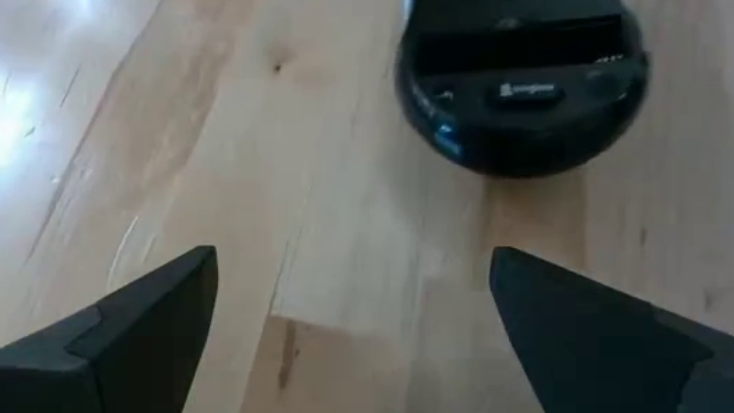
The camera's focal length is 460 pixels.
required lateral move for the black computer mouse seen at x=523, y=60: right
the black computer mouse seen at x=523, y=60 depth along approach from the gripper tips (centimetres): 3.2
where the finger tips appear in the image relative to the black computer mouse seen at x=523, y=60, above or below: below
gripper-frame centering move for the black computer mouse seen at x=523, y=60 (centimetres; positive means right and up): 4.8, 4.6
